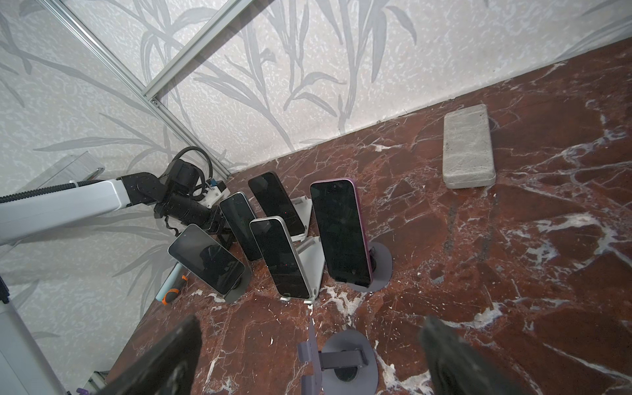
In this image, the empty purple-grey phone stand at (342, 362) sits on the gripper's right.
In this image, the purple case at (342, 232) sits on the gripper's right.
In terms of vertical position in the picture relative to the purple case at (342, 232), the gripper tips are further down.
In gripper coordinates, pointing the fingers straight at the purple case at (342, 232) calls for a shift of 4.4cm right and 8.8cm down.
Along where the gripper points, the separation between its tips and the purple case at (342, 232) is 19.3cm.
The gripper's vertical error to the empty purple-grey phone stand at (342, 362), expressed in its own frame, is 20.6cm down.
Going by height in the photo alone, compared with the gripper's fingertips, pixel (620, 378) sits lower.
